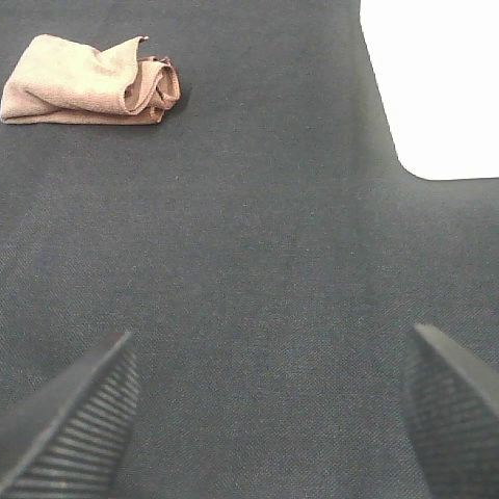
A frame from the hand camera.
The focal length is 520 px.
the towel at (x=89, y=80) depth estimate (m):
0.518
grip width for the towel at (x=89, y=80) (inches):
3.3
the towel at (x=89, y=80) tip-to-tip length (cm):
16.8
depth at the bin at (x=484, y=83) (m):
0.492
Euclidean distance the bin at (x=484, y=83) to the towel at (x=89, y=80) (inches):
15.0
